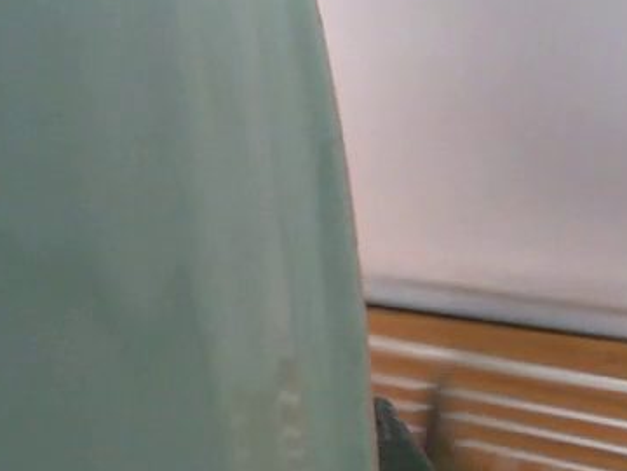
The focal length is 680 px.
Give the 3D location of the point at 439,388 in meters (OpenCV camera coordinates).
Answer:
(0.096, 0.115, 0.531)

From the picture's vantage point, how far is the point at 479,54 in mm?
370

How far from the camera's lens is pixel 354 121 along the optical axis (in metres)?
0.439

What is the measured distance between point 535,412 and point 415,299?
0.424 ft

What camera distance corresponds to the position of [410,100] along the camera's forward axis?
0.411 metres

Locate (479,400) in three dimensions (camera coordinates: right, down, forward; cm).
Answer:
(12.3, 12.1, 51.9)

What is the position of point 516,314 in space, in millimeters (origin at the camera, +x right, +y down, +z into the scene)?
(161, 62, 553)

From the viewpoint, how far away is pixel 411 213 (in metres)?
0.496

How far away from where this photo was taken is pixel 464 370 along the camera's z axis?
53.6cm

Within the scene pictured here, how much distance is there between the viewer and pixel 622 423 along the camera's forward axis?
1.596 ft

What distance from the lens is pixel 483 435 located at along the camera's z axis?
0.501 meters

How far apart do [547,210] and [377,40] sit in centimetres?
16.4

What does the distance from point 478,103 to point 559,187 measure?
0.081 meters

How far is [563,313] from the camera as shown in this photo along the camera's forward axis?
536mm

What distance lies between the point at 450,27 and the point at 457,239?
7.26 inches

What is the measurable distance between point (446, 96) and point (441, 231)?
129 millimetres

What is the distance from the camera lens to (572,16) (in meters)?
0.336

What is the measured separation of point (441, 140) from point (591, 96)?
9.4 centimetres
